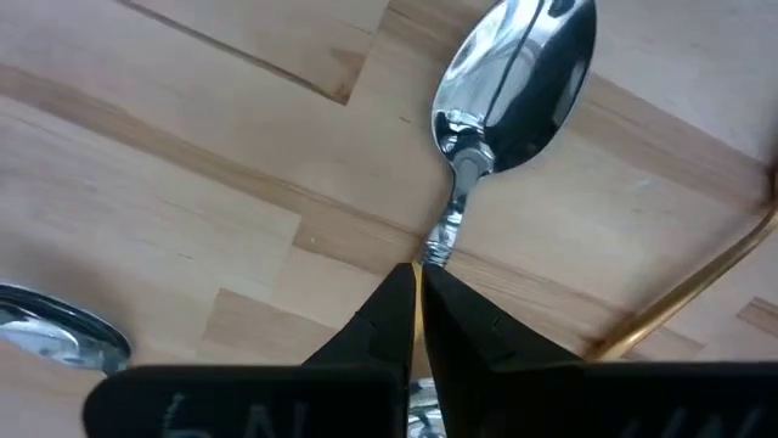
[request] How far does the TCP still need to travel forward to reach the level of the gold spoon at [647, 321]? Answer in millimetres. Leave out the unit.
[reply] 43
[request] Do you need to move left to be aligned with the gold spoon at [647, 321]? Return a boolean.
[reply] False
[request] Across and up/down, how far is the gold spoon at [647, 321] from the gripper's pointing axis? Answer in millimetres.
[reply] right: 98, down: 44
